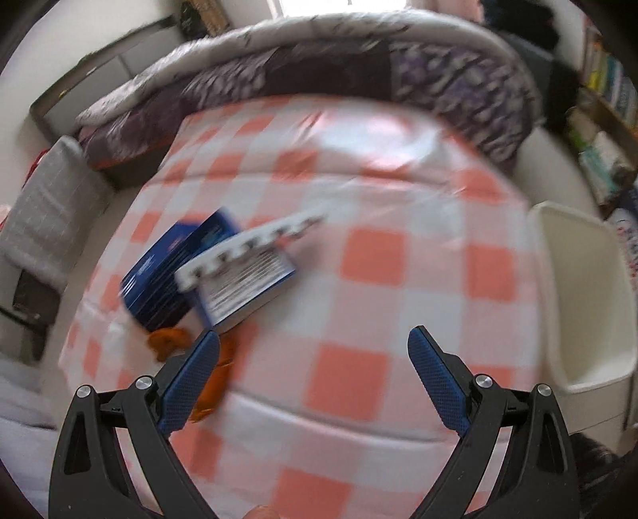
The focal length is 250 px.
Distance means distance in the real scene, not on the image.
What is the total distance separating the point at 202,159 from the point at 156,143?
18.22 inches

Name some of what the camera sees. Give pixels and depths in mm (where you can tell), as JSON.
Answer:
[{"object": "white trash bin", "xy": [586, 296]}, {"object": "white comb-like strip", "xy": [247, 248], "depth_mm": 209}, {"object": "blue box", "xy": [168, 276], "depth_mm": 210}, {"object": "blue-and-white package", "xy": [243, 288], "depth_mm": 205}, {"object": "orange-checked tablecloth", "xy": [371, 280], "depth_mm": 204}, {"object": "grey storage box", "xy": [48, 212]}]

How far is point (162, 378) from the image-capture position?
0.069m

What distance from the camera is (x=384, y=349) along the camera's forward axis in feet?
0.575

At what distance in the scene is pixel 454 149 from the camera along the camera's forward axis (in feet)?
0.869

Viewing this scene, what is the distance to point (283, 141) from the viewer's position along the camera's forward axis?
31.7 cm

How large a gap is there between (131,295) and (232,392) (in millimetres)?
140

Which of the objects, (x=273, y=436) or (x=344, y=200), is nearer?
(x=273, y=436)

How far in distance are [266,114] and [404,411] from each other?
0.470 meters

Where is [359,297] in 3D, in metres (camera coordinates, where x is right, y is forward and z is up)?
(0.037, 0.200, -0.027)

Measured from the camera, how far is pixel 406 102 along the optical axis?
353 millimetres

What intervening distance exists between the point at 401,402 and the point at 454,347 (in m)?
0.059

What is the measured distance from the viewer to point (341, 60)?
1.103 ft

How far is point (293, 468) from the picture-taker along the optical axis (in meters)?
0.142

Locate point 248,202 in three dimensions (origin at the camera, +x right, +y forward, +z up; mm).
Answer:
(-78, 280, 74)

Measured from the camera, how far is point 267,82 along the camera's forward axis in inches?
15.73

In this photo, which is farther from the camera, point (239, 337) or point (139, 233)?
point (139, 233)

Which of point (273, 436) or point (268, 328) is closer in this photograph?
point (273, 436)
